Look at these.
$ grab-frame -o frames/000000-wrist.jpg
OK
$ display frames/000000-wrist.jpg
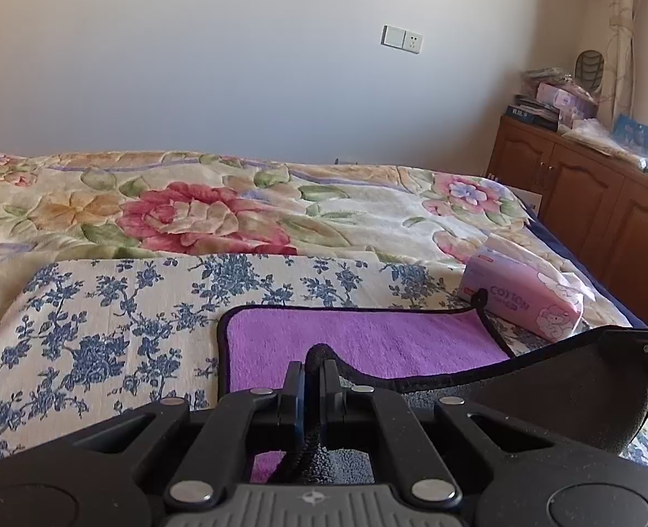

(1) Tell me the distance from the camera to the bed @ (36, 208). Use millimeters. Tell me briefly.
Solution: The distance from the camera to the bed @ (36, 208) is 531mm.
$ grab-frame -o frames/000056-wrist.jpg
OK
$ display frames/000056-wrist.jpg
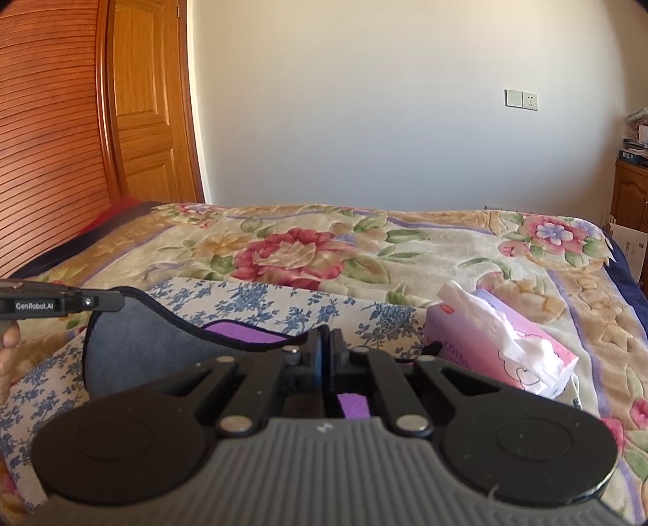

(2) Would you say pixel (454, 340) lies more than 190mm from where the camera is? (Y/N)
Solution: Y.
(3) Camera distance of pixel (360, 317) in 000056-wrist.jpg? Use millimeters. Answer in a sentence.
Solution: The distance between the camera and pixel (360, 317) in 000056-wrist.jpg comes out to 394mm.
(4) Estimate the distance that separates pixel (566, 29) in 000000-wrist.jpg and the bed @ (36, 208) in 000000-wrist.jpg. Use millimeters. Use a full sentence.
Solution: The segment joining pixel (566, 29) in 000000-wrist.jpg and the bed @ (36, 208) in 000000-wrist.jpg has a length of 2288mm.
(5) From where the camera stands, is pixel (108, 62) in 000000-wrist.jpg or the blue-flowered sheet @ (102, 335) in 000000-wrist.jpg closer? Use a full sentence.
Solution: Between pixel (108, 62) in 000000-wrist.jpg and the blue-flowered sheet @ (102, 335) in 000000-wrist.jpg, the one that comes first in depth is the blue-flowered sheet @ (102, 335) in 000000-wrist.jpg.
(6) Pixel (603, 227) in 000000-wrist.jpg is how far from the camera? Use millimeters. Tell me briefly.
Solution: Pixel (603, 227) in 000000-wrist.jpg lies at roughly 1204mm from the camera.
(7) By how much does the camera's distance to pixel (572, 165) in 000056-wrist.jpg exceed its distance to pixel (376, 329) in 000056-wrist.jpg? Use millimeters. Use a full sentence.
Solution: The difference in camera distance, pixel (572, 165) in 000056-wrist.jpg minus pixel (376, 329) in 000056-wrist.jpg, is 680mm.
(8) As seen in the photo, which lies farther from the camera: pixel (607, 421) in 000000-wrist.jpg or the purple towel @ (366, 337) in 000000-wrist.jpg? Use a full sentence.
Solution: Comparing pixel (607, 421) in 000000-wrist.jpg with the purple towel @ (366, 337) in 000000-wrist.jpg, the object at greater depth is the purple towel @ (366, 337) in 000000-wrist.jpg.
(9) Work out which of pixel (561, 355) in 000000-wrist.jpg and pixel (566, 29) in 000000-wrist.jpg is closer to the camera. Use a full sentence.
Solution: In the comparison between pixel (561, 355) in 000000-wrist.jpg and pixel (566, 29) in 000000-wrist.jpg, the closer to the camera is pixel (561, 355) in 000000-wrist.jpg.
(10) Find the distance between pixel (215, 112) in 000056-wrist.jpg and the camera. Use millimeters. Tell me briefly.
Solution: The z-distance from the camera to pixel (215, 112) in 000056-wrist.jpg is 1677mm.
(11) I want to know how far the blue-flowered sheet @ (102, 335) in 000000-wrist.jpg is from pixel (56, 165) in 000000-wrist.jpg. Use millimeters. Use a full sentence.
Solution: The distance separating the blue-flowered sheet @ (102, 335) in 000000-wrist.jpg and pixel (56, 165) in 000000-wrist.jpg is roughly 573mm.
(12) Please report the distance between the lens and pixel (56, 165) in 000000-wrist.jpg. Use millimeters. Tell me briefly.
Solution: Along the camera's viewing axis, pixel (56, 165) in 000000-wrist.jpg is 682mm out.
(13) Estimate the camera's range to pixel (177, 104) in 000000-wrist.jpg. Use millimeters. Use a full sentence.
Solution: Relative to the camera, pixel (177, 104) in 000000-wrist.jpg sits at a depth of 1417mm.
